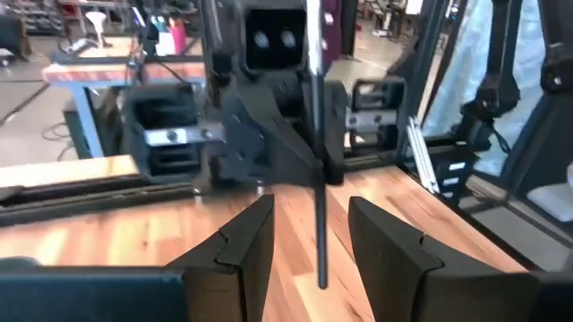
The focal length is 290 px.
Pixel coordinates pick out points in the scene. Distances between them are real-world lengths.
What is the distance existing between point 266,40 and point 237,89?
4.5cm

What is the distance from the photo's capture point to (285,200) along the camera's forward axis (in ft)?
1.665

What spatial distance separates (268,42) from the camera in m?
0.190

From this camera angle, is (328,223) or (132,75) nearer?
(328,223)

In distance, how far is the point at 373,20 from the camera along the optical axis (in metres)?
5.340

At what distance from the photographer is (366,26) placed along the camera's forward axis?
558.1 cm

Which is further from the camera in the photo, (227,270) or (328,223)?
(328,223)

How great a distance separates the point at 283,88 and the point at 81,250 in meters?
0.380

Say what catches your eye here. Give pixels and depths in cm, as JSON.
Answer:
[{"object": "brush", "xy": [320, 161], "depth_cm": 13.0}]

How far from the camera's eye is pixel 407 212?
49.6 centimetres

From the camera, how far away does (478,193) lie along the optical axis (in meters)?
2.006

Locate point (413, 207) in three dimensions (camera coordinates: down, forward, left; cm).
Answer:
(7.7, 50.9, -22.0)

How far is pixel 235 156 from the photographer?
0.179m

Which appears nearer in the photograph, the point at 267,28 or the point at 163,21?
the point at 267,28

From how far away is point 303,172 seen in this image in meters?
0.132

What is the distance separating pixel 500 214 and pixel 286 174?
217.5 cm

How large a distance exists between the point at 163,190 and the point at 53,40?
216.39 inches

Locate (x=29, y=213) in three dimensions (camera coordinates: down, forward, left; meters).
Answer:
(0.074, 0.421, 0.379)
